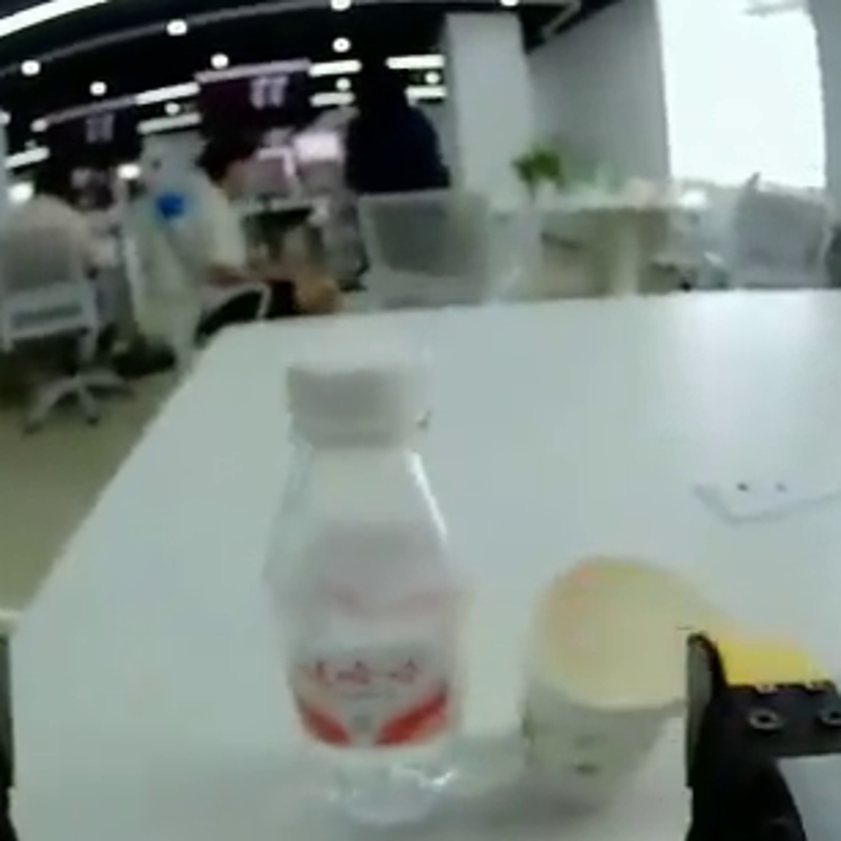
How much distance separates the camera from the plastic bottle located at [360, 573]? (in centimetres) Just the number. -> 12.8
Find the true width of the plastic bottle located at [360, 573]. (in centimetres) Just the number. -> 4.4
